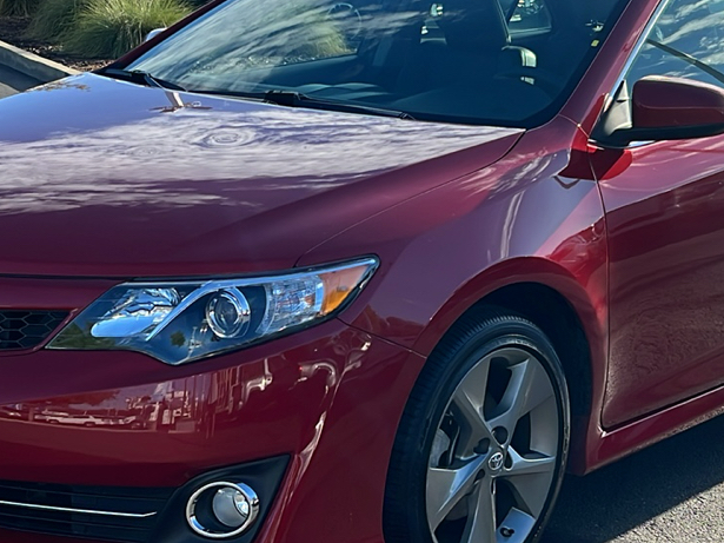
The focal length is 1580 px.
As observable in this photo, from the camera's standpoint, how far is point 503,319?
3645 mm

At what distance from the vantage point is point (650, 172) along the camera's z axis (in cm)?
413

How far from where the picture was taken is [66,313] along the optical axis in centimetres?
319

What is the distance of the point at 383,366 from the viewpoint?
10.9 feet

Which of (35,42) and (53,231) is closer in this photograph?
(53,231)

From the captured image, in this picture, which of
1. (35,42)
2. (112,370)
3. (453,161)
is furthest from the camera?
(35,42)

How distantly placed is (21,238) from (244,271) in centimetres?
50

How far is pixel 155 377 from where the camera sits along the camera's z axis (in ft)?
10.3

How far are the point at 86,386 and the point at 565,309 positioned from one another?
1.31 meters

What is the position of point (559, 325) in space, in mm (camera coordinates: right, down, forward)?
(492, 134, 3933)

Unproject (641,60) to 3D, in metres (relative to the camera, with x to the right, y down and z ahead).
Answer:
(0.77, -0.58, 4.33)

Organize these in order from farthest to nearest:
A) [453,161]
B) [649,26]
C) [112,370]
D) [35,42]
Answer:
1. [35,42]
2. [649,26]
3. [453,161]
4. [112,370]

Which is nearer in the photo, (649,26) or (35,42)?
(649,26)

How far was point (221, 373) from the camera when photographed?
124 inches

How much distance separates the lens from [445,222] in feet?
11.5

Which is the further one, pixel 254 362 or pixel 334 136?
pixel 334 136

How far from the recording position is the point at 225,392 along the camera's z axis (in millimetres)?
3143

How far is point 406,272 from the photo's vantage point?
11.1 feet

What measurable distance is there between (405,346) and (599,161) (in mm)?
927

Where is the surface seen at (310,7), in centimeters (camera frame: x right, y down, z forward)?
(-16, -83, 496)

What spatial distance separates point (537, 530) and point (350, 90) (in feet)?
4.34

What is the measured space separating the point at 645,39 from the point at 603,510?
133 centimetres

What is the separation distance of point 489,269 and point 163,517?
2.99ft
